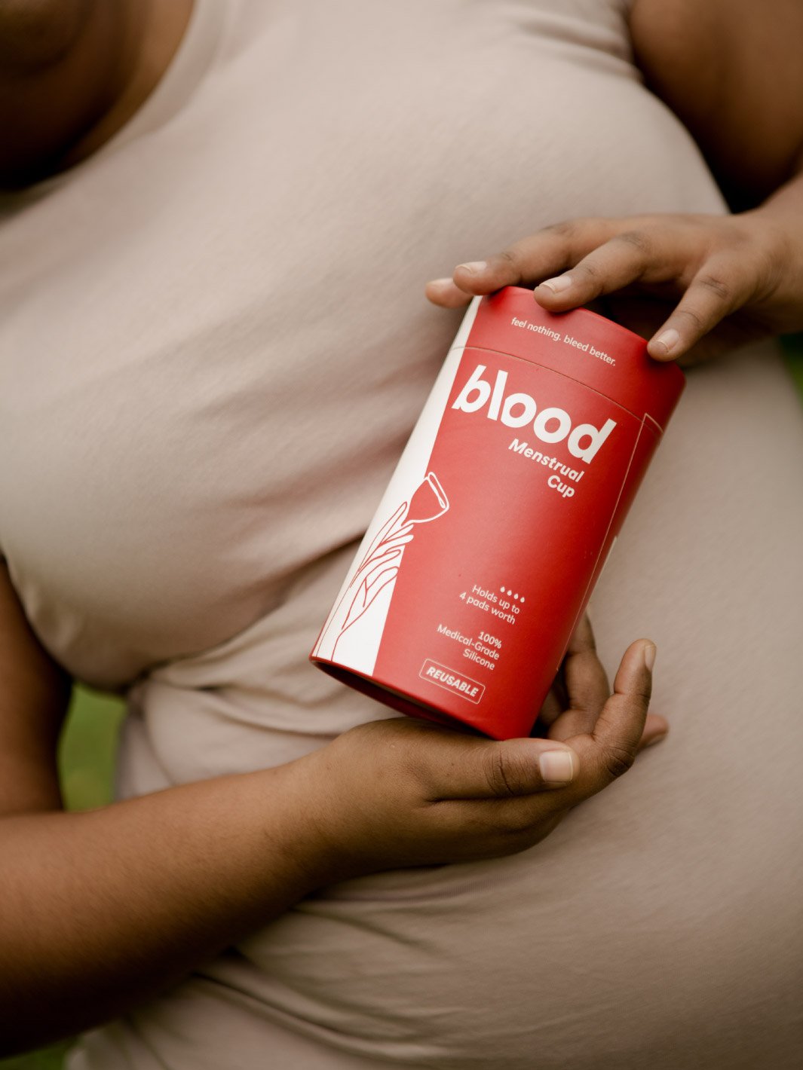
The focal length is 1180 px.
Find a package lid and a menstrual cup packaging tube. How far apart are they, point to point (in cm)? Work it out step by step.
Package lid: pixel (579, 350), depth ≈ 37.4 cm
Menstrual cup packaging tube: pixel (500, 515), depth ≈ 36.9 cm
Offset in the image plane ≈ 5.8 cm
Depth offset = 37.4 − 36.9 = 0.5 cm
Distance = √(offset in the image plane² + depth offset²) = √(5.8² + 0.5²) = 5.8 cm
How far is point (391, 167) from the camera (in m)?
0.43
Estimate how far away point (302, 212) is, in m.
0.43
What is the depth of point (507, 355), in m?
0.38
